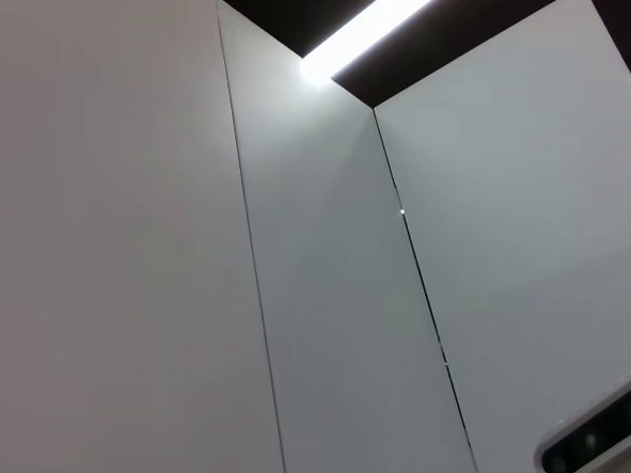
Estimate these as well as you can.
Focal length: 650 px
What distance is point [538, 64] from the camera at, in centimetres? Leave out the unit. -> 112.4
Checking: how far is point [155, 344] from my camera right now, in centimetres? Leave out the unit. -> 56.1
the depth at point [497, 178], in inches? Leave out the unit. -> 43.6
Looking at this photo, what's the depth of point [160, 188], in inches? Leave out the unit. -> 25.9
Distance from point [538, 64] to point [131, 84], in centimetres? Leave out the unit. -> 73.0
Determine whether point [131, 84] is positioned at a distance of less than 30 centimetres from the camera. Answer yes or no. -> No.
